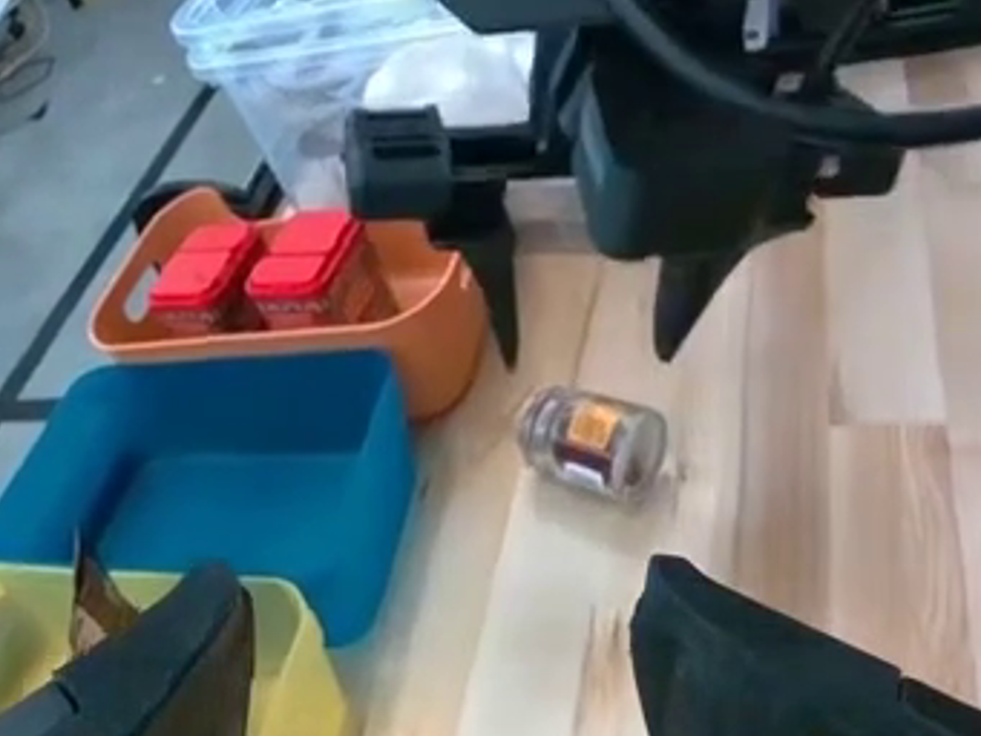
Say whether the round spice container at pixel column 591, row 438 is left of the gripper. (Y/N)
N.

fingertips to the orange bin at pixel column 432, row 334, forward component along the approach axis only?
About 34.8 centimeters, forward only.

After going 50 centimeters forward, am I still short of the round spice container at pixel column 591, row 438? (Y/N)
N.

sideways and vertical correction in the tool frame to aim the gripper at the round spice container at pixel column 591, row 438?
It's 9.3 centimeters right and 8.2 centimeters down.

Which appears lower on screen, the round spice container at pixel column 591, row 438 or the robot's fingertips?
In the shot, the robot's fingertips appear lower than the round spice container at pixel column 591, row 438.

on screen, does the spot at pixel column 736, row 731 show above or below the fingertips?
In the image, the spot at pixel column 736, row 731 is below the fingertips.

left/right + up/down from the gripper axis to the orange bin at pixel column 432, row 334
It's 2.7 centimeters right and 4.9 centimeters down in the gripper's frame.

